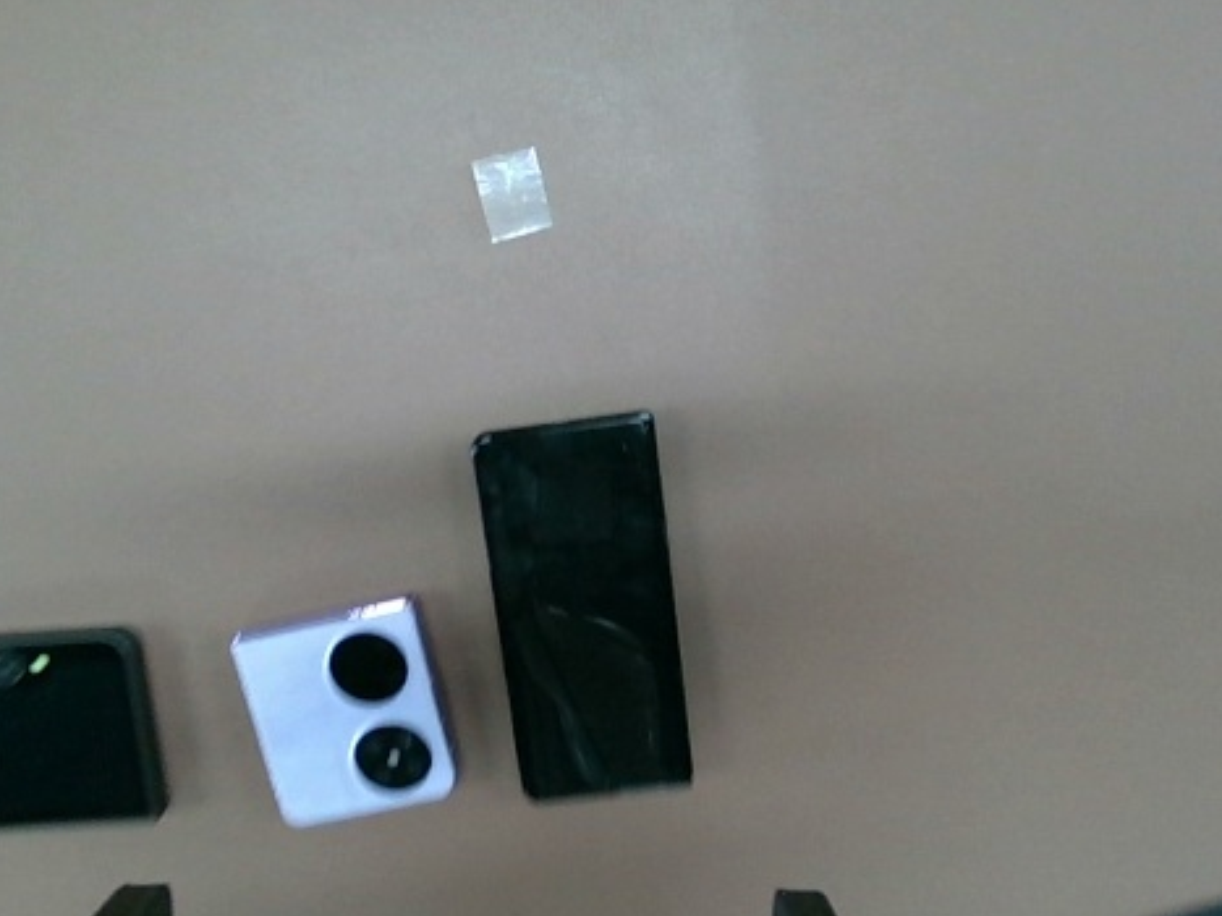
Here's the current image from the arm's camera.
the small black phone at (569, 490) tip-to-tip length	154 mm
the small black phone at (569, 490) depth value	394 mm
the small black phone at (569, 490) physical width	71 mm
